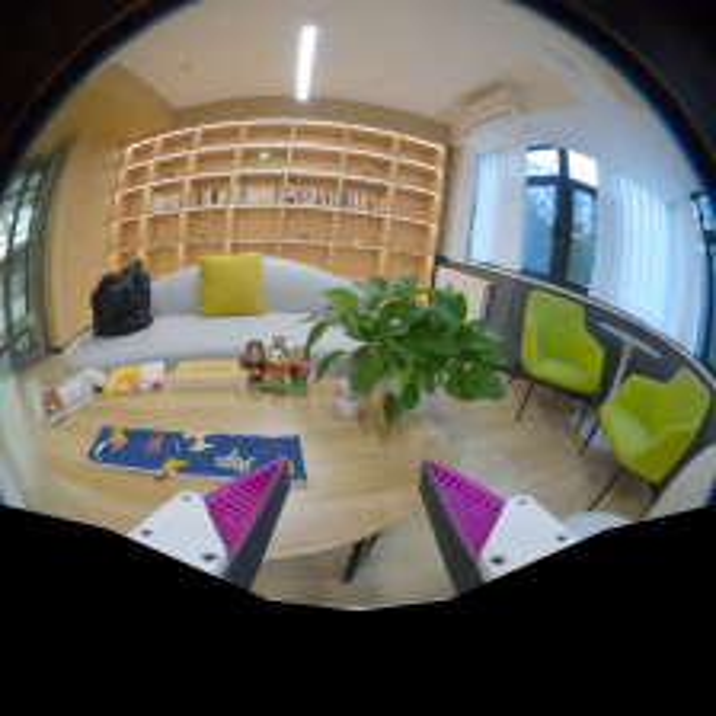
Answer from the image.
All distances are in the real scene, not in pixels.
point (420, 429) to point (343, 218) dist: 282.9 centimeters
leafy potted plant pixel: (407, 340)
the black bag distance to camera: 96.9 centimeters
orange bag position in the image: can't see any orange bag
